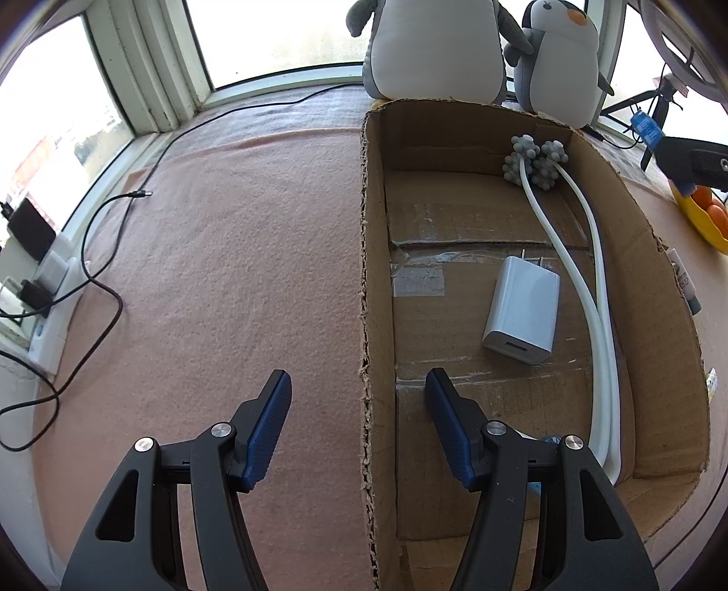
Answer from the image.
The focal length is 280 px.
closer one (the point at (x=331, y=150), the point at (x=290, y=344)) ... point at (x=290, y=344)
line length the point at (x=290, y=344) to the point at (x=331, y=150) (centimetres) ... 18.1
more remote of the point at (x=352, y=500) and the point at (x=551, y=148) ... point at (x=551, y=148)
